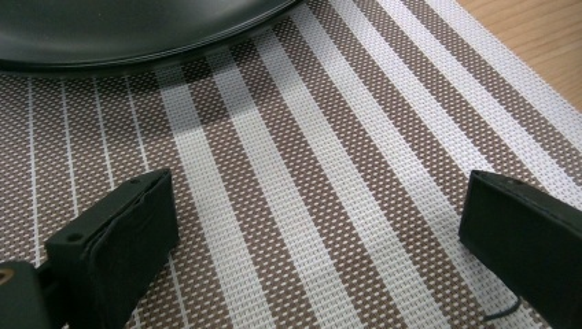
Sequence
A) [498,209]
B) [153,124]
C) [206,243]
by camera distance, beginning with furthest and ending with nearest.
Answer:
1. [153,124]
2. [206,243]
3. [498,209]

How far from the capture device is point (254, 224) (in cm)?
9.7

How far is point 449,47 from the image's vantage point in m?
0.14

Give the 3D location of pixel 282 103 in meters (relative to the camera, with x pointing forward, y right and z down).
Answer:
(0.120, -0.003, -0.024)

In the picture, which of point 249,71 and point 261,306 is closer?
point 261,306

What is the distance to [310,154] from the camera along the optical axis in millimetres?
109

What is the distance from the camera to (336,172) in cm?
10.6

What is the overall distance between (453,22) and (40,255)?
191 mm

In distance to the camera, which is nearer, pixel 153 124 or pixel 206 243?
pixel 206 243

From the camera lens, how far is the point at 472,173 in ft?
0.26

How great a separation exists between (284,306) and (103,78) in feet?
0.39

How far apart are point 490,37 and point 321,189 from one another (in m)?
0.11

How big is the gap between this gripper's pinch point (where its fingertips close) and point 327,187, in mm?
10

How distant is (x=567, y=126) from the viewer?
11.5 cm

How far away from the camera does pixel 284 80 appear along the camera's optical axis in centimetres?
12.6

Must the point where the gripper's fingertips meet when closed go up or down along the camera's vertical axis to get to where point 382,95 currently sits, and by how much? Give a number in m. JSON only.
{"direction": "up", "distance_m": 0.035}

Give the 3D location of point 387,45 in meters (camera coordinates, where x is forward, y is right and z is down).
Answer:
(0.135, 0.045, -0.054)

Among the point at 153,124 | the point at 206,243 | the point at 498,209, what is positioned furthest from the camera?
the point at 153,124

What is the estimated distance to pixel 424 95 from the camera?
122 millimetres

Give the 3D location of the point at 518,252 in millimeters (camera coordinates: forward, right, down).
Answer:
(68, 53, 21)

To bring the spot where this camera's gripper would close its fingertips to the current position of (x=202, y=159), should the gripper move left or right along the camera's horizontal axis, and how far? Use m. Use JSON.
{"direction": "left", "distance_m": 0.042}

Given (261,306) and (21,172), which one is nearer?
(261,306)

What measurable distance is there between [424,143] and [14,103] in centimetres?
16.4

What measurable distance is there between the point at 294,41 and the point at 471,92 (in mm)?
79

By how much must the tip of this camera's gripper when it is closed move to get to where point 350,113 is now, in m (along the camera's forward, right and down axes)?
(0.005, 0.014, -0.027)

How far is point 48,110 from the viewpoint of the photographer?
119 millimetres

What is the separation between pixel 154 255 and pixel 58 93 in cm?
9.5
